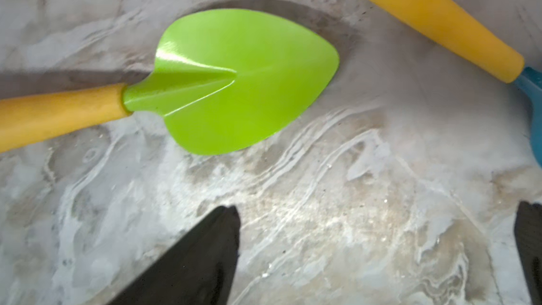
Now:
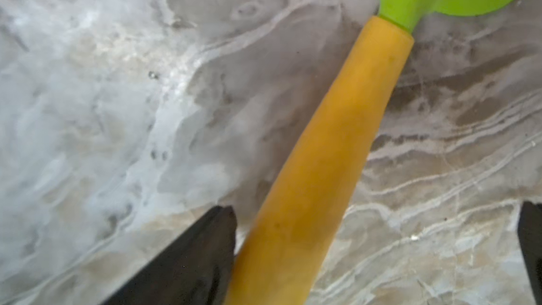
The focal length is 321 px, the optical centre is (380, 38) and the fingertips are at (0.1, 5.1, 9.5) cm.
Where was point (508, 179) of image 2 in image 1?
[322, 202]
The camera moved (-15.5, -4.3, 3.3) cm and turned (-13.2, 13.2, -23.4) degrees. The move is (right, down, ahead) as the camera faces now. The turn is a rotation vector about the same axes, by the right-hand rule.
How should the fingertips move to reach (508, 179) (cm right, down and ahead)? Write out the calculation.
Same point in image 1: (322, 202)
Lens distortion: small
Without the rotation = (322, 202) rotated by (13.2, -13.2, 23.4) degrees = (202, 78)
Disparity in x = 202 − 508 = -306 px
Pixels from centre = 202 − 380 = -178 px
Depth = (focal length × move right − pixels from centre × move ahead) ÷ disparity = (321 × (-15.5) − (-178) × 3.3) ÷ (-306) = (-4975.5 − (-587.4)) ÷ (-306) = -4388.1 ÷ (-306) = 14.3 cm
Right of the camera ≈ 5.7 cm
Down from the camera ≈ 5.9 cm
From the fingertips = (right, down, depth) − fingertips = (5.7, 5.9, 14.3) − (0.1, 5.1, 9.5) = (5.6, 0.8, 4.8) cm
Is that point where the fingertips would close? no
